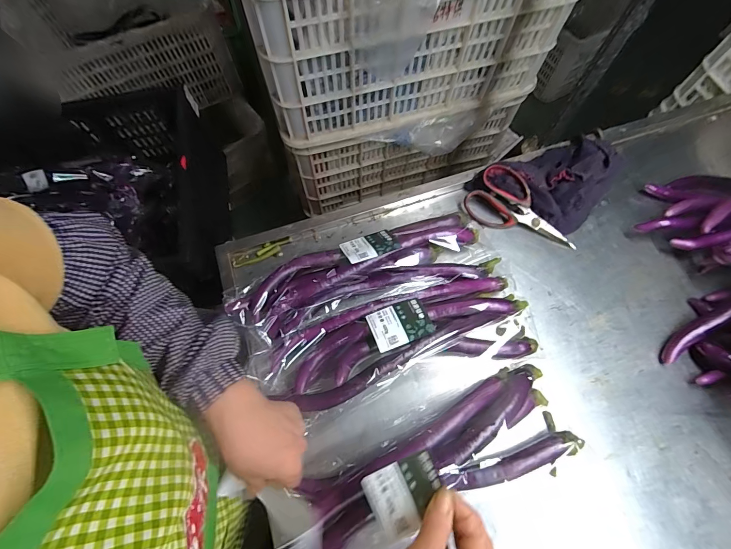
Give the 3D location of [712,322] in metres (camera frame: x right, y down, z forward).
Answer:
(0.492, 0.068, 0.492)

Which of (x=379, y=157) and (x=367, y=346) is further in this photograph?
(x=379, y=157)

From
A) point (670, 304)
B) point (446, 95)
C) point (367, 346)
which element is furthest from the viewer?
point (446, 95)

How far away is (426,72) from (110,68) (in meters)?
1.06

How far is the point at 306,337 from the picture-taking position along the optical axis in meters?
0.48

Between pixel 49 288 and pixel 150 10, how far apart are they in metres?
1.53

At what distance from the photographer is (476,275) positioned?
1.743 feet

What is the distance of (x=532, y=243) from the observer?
1.903ft

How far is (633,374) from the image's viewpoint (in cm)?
50.2

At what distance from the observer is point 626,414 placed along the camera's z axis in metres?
0.48

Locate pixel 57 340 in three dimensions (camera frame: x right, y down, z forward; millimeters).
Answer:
(-177, 38, 201)

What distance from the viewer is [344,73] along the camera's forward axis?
2.109 feet

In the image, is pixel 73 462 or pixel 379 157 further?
pixel 379 157

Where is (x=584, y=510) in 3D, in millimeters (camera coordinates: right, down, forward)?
(287, 309, 455)

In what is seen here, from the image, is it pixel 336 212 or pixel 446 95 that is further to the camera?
pixel 446 95

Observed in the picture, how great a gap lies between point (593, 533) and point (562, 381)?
185 mm

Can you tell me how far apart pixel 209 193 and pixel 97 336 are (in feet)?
2.36

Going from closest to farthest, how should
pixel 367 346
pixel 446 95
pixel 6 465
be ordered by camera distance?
pixel 6 465 → pixel 367 346 → pixel 446 95

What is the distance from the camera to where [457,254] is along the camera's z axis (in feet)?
1.86

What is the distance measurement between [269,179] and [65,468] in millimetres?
1492

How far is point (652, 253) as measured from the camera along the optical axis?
0.58 m

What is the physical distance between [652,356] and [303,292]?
0.52 meters

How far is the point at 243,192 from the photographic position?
5.121 feet
